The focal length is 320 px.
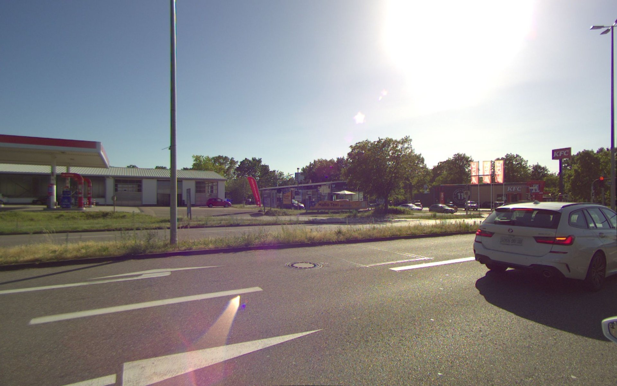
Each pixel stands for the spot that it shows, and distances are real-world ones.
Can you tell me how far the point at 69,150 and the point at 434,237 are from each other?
32.7m

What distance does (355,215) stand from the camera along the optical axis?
3180 cm

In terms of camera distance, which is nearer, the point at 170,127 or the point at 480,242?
the point at 480,242

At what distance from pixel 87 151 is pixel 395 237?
3148 cm

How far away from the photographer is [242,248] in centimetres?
872

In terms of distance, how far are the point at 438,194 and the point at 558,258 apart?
65.9 meters

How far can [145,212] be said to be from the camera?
27220 mm

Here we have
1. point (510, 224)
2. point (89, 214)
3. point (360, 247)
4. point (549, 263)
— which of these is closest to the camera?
point (549, 263)

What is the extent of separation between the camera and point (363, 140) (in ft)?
110

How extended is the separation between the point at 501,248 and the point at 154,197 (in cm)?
5443

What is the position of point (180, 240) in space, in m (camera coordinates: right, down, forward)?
(-3.63, 1.20, 8.83)

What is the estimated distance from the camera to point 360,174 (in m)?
32.4

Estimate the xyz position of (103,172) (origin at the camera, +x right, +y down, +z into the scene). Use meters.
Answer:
(-31.39, -3.31, 47.86)

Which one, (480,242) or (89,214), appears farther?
(89,214)

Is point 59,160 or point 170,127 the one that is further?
point 59,160

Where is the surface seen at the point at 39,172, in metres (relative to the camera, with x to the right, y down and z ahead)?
(-37.99, -3.03, 44.31)

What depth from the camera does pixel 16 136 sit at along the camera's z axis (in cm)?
2559

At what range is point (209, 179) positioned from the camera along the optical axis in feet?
185

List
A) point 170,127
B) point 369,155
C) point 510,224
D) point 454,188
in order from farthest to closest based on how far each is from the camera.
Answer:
point 454,188, point 369,155, point 170,127, point 510,224

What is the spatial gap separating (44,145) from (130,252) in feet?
88.1

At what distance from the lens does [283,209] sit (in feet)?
110

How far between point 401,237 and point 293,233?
4.10m

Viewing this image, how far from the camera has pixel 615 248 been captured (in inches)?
232
